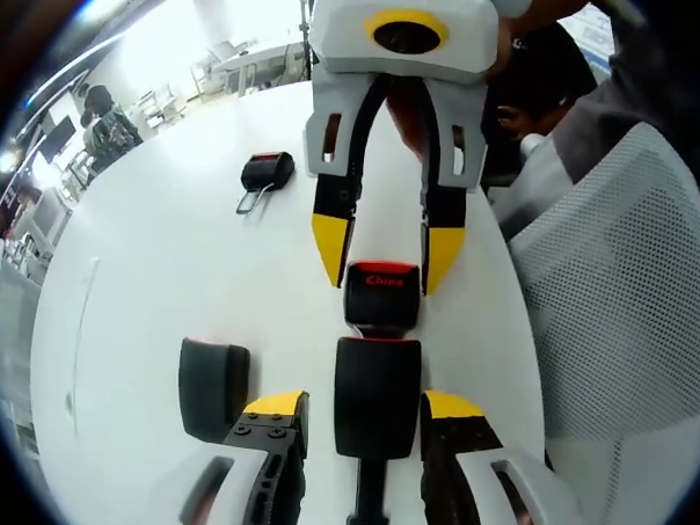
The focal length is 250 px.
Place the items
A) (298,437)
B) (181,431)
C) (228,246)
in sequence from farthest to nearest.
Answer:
(228,246) → (181,431) → (298,437)

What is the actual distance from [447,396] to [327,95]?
157mm

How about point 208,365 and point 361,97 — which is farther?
point 208,365

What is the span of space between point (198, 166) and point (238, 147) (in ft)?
0.22

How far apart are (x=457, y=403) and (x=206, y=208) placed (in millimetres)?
293

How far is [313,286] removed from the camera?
0.612 feet

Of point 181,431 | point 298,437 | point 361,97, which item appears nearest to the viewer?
point 298,437

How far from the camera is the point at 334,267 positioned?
0.15m

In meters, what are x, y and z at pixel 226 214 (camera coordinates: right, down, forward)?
(-0.132, -0.052, 0.236)

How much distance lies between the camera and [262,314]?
0.585 feet

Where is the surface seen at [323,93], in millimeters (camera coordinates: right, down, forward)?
(-15, -90, 108)

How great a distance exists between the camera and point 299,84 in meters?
0.43

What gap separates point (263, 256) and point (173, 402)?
15.7 centimetres

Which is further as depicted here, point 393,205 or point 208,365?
point 393,205

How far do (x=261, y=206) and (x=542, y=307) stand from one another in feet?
0.93

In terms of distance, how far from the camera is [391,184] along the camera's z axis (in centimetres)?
23.4

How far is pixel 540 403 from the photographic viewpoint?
4.78 inches

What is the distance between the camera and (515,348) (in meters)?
0.15

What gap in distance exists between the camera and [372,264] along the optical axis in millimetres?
159

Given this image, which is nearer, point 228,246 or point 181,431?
point 181,431

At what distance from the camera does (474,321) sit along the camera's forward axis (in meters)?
0.16

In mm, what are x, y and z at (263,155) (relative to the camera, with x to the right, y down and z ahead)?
(-95, -117, 239)

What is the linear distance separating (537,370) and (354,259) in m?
0.17
